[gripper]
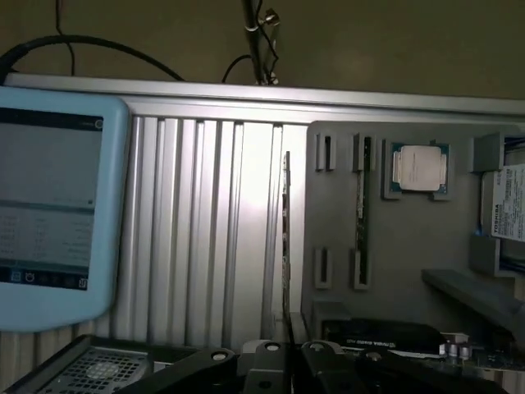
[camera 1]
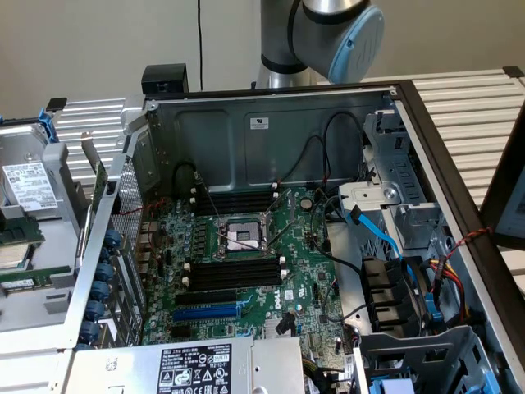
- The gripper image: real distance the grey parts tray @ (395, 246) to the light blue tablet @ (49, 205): 34 cm
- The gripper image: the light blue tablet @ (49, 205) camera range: 30 cm
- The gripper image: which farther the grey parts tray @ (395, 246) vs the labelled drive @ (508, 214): the grey parts tray
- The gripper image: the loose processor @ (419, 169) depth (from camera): 30 cm
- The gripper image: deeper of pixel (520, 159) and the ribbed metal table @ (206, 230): the ribbed metal table @ (206, 230)
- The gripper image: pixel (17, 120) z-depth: 30 cm
